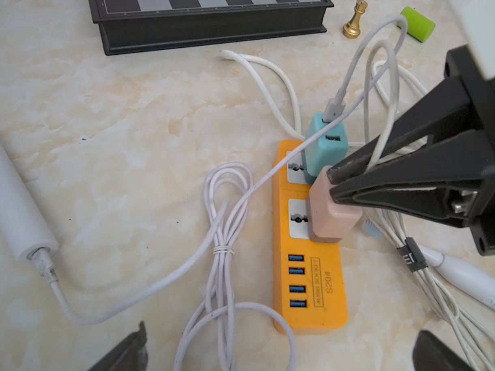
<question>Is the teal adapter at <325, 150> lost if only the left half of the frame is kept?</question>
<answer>yes</answer>
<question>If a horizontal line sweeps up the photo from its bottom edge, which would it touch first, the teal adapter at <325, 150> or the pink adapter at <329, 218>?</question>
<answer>the pink adapter</answer>
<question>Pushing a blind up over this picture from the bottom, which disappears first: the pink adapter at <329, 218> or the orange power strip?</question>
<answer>the orange power strip</answer>
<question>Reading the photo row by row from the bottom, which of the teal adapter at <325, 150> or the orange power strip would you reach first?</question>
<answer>the orange power strip</answer>
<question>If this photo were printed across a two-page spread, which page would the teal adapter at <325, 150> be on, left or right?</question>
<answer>right</answer>
